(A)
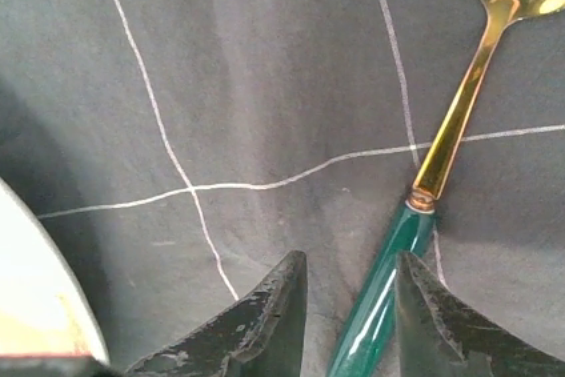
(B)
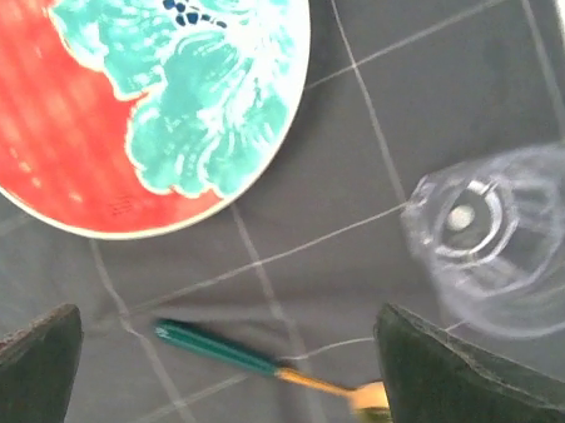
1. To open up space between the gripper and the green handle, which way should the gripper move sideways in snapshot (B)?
Right
